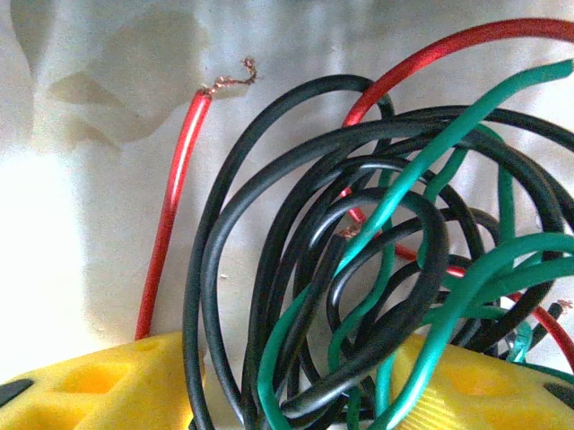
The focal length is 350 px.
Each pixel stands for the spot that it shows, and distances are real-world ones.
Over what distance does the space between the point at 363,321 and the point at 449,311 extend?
36mm

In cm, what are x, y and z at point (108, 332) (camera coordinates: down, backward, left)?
(2.8, -8.6, 4.2)

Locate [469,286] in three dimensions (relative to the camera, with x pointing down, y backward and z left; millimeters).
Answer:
(12, -62, -34)

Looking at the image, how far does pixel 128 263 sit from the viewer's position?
3.38 inches

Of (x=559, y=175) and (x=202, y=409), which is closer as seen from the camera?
(x=202, y=409)

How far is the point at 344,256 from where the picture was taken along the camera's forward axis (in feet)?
0.257

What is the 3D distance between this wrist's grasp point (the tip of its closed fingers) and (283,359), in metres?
0.022

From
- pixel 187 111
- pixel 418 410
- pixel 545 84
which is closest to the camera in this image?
pixel 418 410

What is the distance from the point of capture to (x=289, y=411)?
2.61 inches

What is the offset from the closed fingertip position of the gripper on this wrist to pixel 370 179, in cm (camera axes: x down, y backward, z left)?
(-4.5, -0.1, -2.3)

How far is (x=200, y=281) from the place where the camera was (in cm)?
7.4

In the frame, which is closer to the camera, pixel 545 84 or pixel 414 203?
pixel 414 203

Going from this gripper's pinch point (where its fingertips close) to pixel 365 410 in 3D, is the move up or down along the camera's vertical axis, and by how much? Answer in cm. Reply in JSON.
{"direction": "down", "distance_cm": 1.8}

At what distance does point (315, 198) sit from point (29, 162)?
0.067 meters

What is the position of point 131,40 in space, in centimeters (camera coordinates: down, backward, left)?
(-4.2, -8.3, 3.6)

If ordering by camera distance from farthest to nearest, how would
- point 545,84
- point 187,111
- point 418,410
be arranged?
point 545,84
point 187,111
point 418,410

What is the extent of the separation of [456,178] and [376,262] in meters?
0.035

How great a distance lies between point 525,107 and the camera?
107 millimetres

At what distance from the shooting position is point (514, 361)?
0.325 ft

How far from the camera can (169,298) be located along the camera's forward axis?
8.8cm

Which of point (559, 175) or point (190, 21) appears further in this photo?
point (559, 175)

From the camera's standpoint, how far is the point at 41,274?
8.2 centimetres

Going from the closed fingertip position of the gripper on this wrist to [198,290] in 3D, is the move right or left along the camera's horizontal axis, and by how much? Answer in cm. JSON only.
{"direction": "left", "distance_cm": 1.8}

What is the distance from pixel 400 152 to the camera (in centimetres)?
7.9

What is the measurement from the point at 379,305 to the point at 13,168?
3.78 inches

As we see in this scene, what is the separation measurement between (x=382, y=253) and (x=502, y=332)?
0.112 ft
